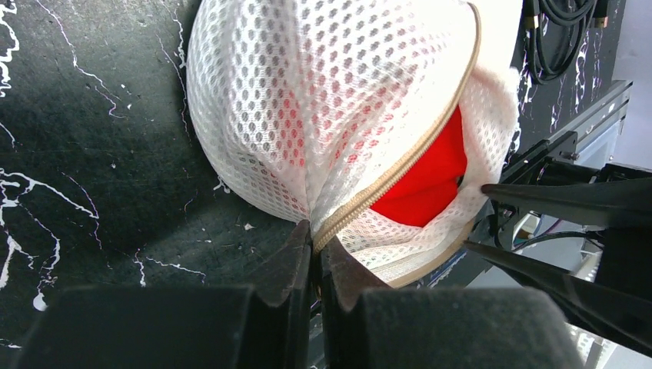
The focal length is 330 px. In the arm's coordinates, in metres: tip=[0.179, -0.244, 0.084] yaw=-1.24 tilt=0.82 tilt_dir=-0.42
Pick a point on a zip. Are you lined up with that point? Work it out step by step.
Zip: at (367, 196)
Going straight down, the gripper lands at: (249, 188)
Offset right in the picture ~ -0.005 m (measured parallel to the ground, though from here the point appears right of the landing spot)
Offset up in the picture ~ 0.026 m (measured parallel to the ground, though from here the point appears below the landing spot)
Picture right, in the arm's axes = (cos(yaw), sin(yaw)) = (cos(-1.24), sin(-1.24)) = (0.325, -0.946)
Picture up, in the arm's axes = (-sin(yaw), cos(yaw)) = (0.946, 0.325)
Move = offset right * picture right + offset up * picture up = -0.005 * (0.325, -0.946) + 0.026 * (0.946, 0.325) = (0.023, 0.013) m
New position = tip + move = (0.179, -0.244) + (0.023, 0.013) = (0.202, -0.231) m
Distance to move = sqrt(0.023**2 + 0.013**2) = 0.026 m
Lined up (within 0.02 m)? 0.026 >= 0.02, so no
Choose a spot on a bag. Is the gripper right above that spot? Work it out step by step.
Bag: at (331, 82)
Going straight down, the gripper lands at: (249, 188)
Offset right in the picture ~ -0.006 m (measured parallel to the ground, though from here the point appears right of the landing spot)
Offset up in the picture ~ 0.061 m
Picture right, in the arm's axes = (cos(yaw), sin(yaw)) = (cos(-1.24), sin(-1.24)) = (0.325, -0.946)
Picture up, in the arm's axes = (-sin(yaw), cos(yaw)) = (0.946, 0.325)
Move = offset right * picture right + offset up * picture up = -0.006 * (0.325, -0.946) + 0.061 * (0.946, 0.325) = (0.056, 0.026) m
New position = tip + move = (0.179, -0.244) + (0.056, 0.026) = (0.235, -0.218) m
Distance to move = sqrt(0.056**2 + 0.026**2) = 0.062 m
Lined up (within 0.02 m)? 0.062 >= 0.02, so no
